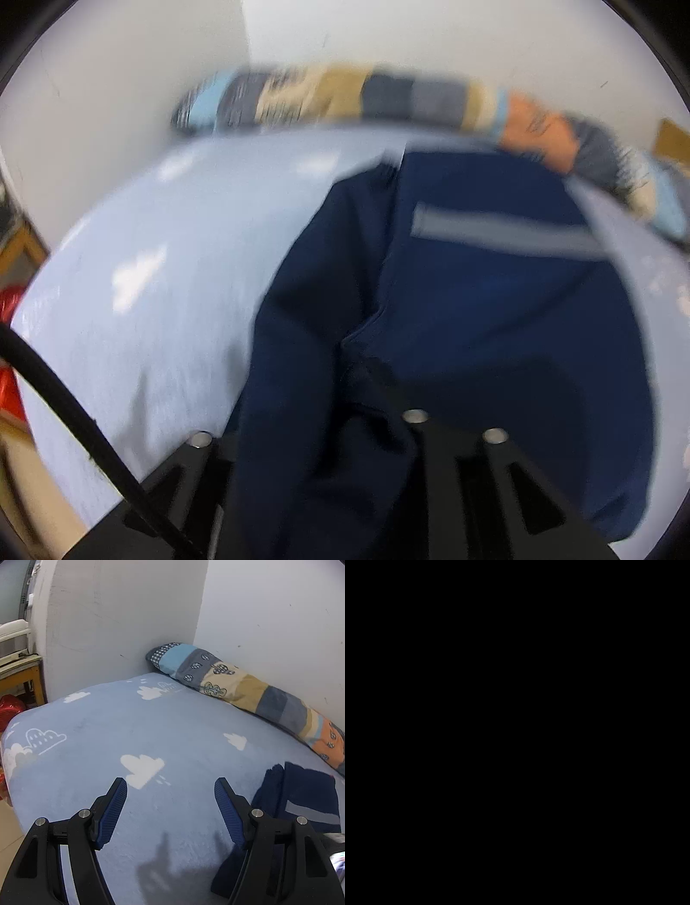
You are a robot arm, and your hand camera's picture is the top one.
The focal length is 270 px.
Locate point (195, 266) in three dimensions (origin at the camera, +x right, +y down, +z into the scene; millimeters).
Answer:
(-143, -29, 230)

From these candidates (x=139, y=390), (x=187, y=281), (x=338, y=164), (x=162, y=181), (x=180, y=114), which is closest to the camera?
(x=139, y=390)

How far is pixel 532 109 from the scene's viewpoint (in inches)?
13.72

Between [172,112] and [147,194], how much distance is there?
0.470 metres

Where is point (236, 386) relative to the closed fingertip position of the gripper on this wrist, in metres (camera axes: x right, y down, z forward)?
(-0.067, 0.021, 0.022)

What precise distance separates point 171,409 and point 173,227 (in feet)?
0.805

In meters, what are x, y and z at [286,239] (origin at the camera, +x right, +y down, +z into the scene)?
(-0.051, -0.053, 0.241)

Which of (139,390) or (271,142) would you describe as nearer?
(139,390)

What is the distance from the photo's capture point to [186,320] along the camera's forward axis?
0.618 ft

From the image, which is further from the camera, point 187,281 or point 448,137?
point 448,137

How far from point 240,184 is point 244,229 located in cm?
13.3

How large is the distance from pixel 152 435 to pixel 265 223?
0.222m

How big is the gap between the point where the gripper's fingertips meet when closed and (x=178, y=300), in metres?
0.167

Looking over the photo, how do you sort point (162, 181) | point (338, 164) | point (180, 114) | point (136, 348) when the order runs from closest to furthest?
point (136, 348), point (338, 164), point (162, 181), point (180, 114)

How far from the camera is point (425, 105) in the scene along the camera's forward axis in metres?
0.419

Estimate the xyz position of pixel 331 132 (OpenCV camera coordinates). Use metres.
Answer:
(-0.019, -0.342, 0.474)

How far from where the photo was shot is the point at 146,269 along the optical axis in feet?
0.780

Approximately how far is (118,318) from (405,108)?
0.601 meters

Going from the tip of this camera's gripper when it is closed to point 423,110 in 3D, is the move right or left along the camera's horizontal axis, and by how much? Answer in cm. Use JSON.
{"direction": "right", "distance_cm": 16.9}

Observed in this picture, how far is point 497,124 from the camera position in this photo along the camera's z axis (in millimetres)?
384

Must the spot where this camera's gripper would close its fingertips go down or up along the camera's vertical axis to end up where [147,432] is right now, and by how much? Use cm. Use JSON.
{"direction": "down", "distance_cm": 5.8}

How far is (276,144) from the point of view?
44.7cm

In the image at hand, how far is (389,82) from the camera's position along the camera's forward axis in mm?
421

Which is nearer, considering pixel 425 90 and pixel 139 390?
pixel 139 390

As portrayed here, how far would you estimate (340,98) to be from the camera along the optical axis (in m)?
0.472

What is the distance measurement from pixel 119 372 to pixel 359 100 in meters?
0.621

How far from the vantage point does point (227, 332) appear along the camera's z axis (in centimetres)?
17.9
